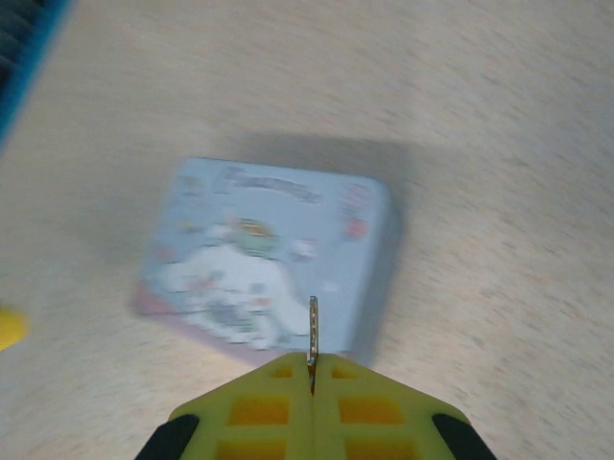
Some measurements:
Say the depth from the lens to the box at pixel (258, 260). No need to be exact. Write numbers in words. Twenty-four centimetres.
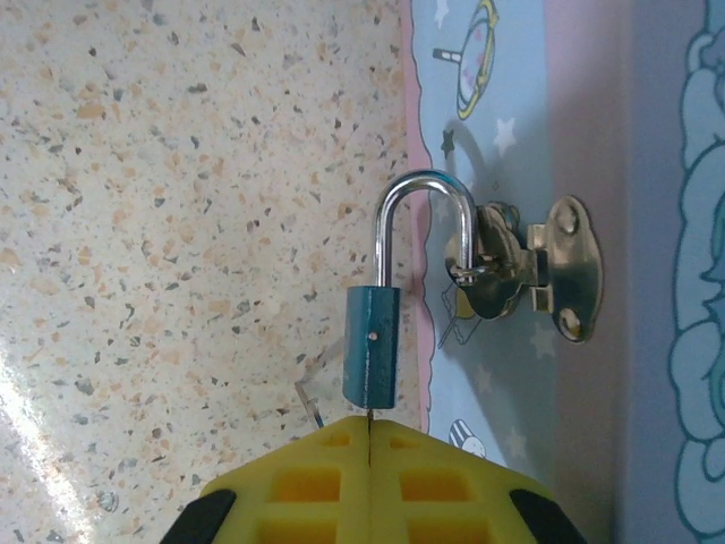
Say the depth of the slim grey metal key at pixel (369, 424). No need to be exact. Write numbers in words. Nine centimetres.
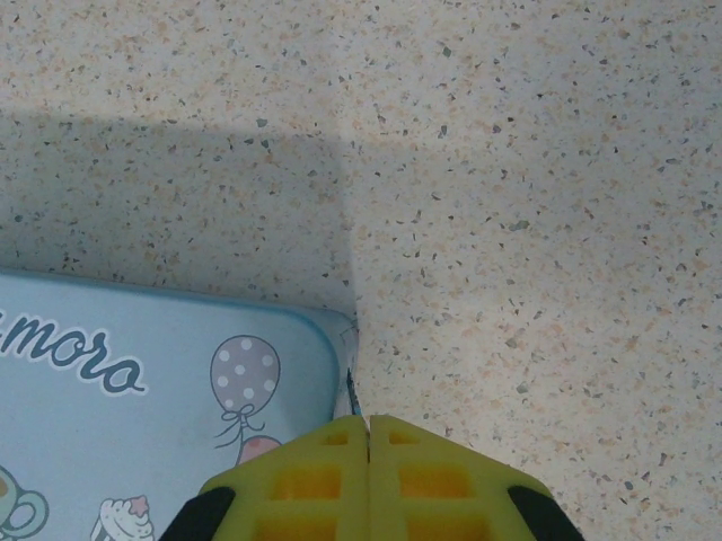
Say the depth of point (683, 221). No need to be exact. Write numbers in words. Sixteen centimetres.
